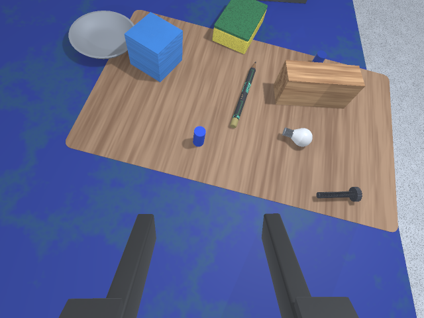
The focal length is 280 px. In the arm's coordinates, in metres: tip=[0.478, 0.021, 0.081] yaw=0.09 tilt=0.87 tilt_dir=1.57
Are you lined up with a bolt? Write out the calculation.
Bolt: pixel (351, 194)
Going straight down, the gripper lands at: (193, 254)
Offset right in the image ≈ 0.198 m
Offset up in the image ≈ 0.072 m
Image right, in the arm's axes = (cos(yaw), sin(yaw)) = (cos(0.09), sin(0.09)) = (0.996, 0.090)
Image up, in the arm's axes = (-sin(yaw), cos(yaw)) = (-0.090, 0.996)
Move = offset right × image right + offset up × image up = 0.198 × (0.996, 0.090) + 0.072 × (-0.090, 0.996) = (0.191, 0.090) m
New position = tip + move = (0.478, 0.021) + (0.191, 0.090) = (0.669, 0.111) m
Distance to move = √(0.191² + 0.090²) = 0.211 m
Lined up (within 0.02 m)? 0.211 ≥ 0.02, so no
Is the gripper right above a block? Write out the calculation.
Block: pixel (317, 84)
Going straight down, the gripper lands at: (193, 254)
Offset right in the image ≈ 0.160 m
Offset up in the image ≈ 0.213 m
Image right, in the arm's axes = (cos(yaw), sin(yaw)) = (cos(0.09), sin(0.09)) = (0.996, 0.090)
Image up, in the arm's axes = (-sin(yaw), cos(yaw)) = (-0.090, 0.996)
Move = offset right × image right + offset up × image up = 0.160 × (0.996, 0.090) + 0.213 × (-0.090, 0.996) = (0.140, 0.227) m
New position = tip + move = (0.478, 0.021) + (0.140, 0.227) = (0.618, 0.248) m
Distance to move = √(0.140² + 0.227²) = 0.267 m
Lined up (within 0.02 m)? 0.267 ≥ 0.02, so no
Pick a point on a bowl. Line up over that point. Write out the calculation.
Bowl: pixel (100, 34)
Going straight down, the gripper lands at: (193, 254)
Offset right in the image ≈ -0.150 m
Offset up in the image ≈ 0.319 m
Image right, in the arm's axes = (cos(yaw), sin(yaw)) = (cos(0.09), sin(0.09)) = (0.996, 0.090)
Image up, in the arm's axes = (-sin(yaw), cos(yaw)) = (-0.090, 0.996)
Move = offset right × image right + offset up × image up = -0.150 × (0.996, 0.090) + 0.319 × (-0.090, 0.996) = (-0.178, 0.304) m
New position = tip + move = (0.478, 0.021) + (-0.178, 0.304) = (0.300, 0.325) m
Distance to move = √((-0.178)² + 0.304²) = 0.352 m
Lined up already (within 0.02 m)? 0.352 ≥ 0.02, so no
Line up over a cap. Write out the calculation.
Cap: pixel (199, 136)
Going straight down, the gripper lands at: (193, 254)
Offset right in the image ≈ 0.002 m
Offset up in the image ≈ 0.137 m
Image right, in the arm's axes = (cos(yaw), sin(yaw)) = (cos(0.09), sin(0.09)) = (0.996, 0.090)
Image up, in the arm's axes = (-sin(yaw), cos(yaw)) = (-0.090, 0.996)
Move = offset right × image right + offset up × image up = 0.002 × (0.996, 0.090) + 0.137 × (-0.090, 0.996) = (-0.010, 0.137) m
New position = tip + move = (0.478, 0.021) + (-0.010, 0.137) = (0.468, 0.158) m
Distance to move = √((-0.010)² + 0.137²) = 0.137 m
Lined up already (within 0.02 m)? 0.137 ≥ 0.02, so no
